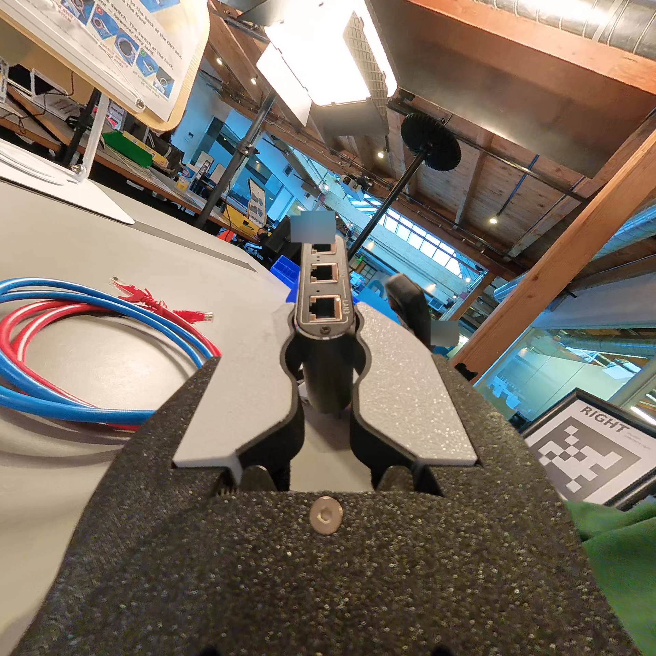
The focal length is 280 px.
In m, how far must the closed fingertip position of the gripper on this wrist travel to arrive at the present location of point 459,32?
2.983

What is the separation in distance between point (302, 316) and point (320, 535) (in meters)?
0.071

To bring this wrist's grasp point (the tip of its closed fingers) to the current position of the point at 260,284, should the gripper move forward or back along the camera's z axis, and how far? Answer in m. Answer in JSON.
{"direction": "forward", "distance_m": 0.527}

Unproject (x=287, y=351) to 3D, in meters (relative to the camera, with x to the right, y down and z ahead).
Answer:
(-0.014, 0.008, 0.096)

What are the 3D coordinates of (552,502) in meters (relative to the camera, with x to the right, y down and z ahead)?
(0.045, 0.035, 0.055)

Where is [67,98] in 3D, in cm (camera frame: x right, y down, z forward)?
(-134.7, -118.9, 142.4)

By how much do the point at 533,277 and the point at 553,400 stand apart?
2609 millimetres

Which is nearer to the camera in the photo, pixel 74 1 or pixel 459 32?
pixel 74 1

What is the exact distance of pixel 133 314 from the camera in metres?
0.231

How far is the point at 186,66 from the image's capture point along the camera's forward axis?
471mm

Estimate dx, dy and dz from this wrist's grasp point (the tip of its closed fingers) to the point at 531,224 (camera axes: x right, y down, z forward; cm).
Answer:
(329.8, -166.2, 432.5)

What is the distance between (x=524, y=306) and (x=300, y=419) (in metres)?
1.946

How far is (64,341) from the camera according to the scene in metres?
0.180

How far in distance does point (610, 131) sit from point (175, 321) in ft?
8.725

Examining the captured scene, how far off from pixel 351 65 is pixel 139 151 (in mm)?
1947

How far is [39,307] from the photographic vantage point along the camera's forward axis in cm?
18.0

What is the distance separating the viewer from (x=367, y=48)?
52.6cm

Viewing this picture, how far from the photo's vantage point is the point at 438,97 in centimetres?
197.8

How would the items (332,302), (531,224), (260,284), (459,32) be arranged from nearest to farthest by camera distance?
(332,302), (260,284), (459,32), (531,224)

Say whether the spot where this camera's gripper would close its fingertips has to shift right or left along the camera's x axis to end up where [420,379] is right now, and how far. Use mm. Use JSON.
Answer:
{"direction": "right", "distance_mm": 28}

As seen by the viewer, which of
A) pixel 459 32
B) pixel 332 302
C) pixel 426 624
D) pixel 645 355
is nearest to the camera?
pixel 426 624

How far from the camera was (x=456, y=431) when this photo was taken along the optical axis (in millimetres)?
69

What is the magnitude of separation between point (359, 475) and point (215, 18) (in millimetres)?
7637

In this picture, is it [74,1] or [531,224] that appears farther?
[531,224]

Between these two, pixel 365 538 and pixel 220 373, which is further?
pixel 220 373

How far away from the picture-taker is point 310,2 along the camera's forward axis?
0.506m

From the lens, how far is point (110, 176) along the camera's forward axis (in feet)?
4.880
